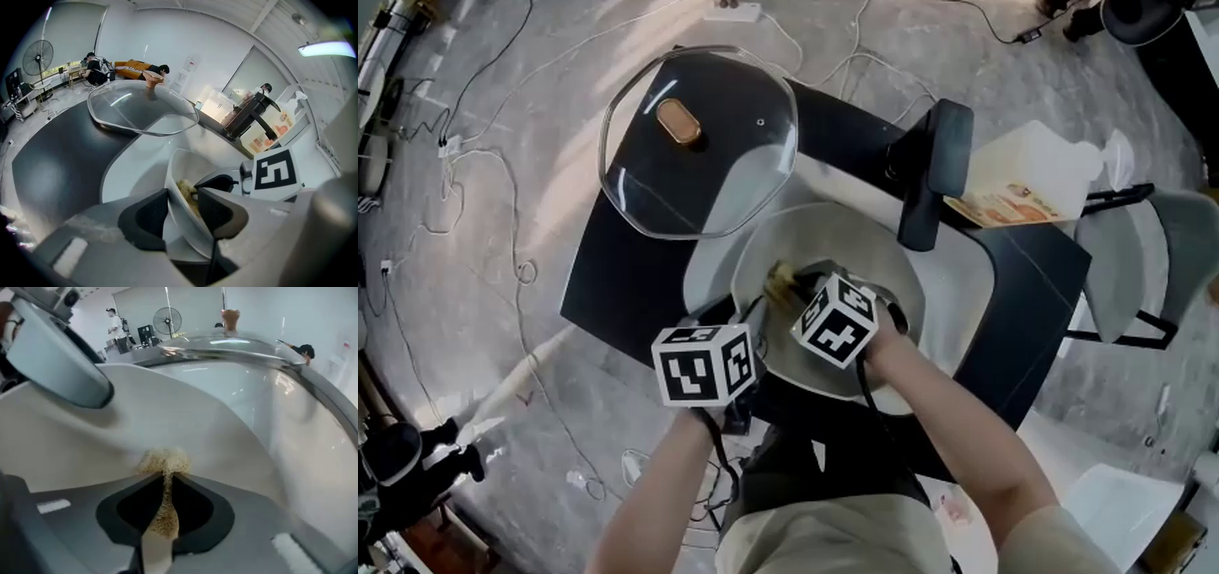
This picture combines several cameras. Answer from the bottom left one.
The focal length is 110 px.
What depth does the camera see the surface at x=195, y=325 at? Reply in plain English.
The range from the camera to the surface at x=195, y=325 is 2.18 meters.
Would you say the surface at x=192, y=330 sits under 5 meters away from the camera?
Yes.
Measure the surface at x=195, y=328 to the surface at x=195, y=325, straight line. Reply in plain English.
The surface at x=195, y=328 and the surface at x=195, y=325 are 0.09 meters apart.
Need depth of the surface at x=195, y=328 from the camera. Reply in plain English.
In camera coordinates, the surface at x=195, y=328 has a depth of 2.24 meters.
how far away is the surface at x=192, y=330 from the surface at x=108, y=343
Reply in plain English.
The actual distance between the surface at x=108, y=343 and the surface at x=192, y=330 is close to 2.65 meters.
